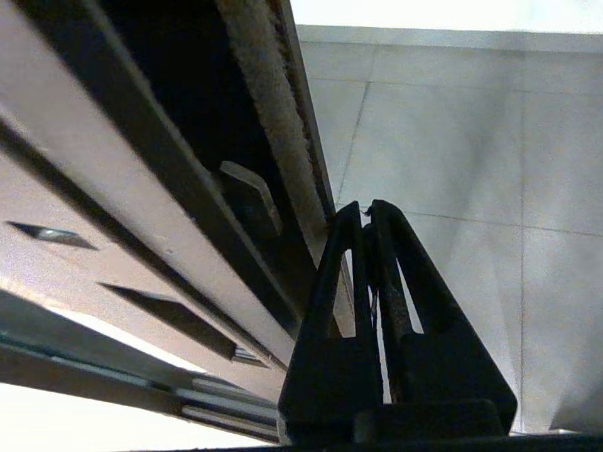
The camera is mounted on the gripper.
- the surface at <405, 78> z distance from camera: 65 in
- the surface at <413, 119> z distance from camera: 62 in
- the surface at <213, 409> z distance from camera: 45 in
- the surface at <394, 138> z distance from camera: 61 in
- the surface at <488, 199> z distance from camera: 53 in
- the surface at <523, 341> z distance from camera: 44 in
